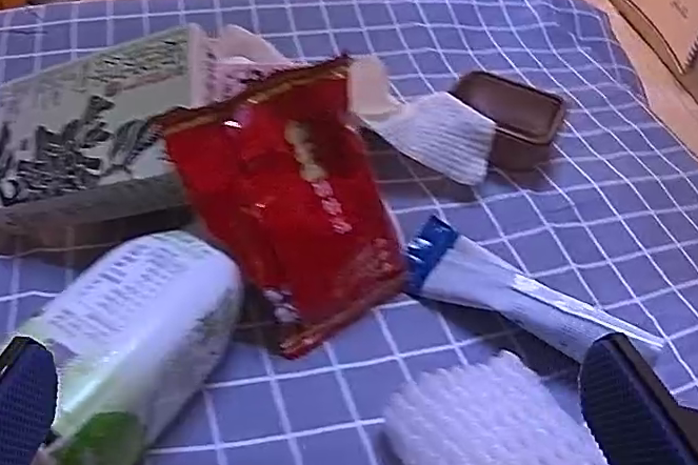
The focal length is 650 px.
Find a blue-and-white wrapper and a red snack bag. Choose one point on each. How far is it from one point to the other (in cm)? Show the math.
Blue-and-white wrapper: at (526, 290), depth ≈ 25.7 cm
Red snack bag: at (284, 200), depth ≈ 25.3 cm
Gap across the image ≈ 10.7 cm
Depth gap = 25.7 - 25.3 = 0.4 cm
Straight-line distance = √(gap across the image² + depth gap²) = √(10.7² + 0.4²) = 10.7 cm
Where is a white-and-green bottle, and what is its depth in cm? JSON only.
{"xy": [127, 348], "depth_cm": 19.4}
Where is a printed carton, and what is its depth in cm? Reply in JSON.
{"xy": [84, 128], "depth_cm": 27.6}
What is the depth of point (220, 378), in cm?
24.6
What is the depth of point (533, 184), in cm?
35.7
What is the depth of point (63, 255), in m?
0.29
